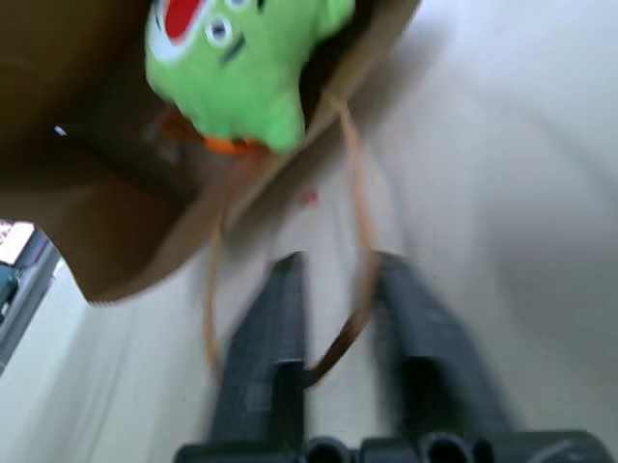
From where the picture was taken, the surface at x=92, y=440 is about 10.2 inches away.
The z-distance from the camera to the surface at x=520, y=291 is 4.0 inches.
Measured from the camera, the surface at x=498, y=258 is 4.3 inches away.
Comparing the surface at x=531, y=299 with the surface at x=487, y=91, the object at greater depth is the surface at x=487, y=91.
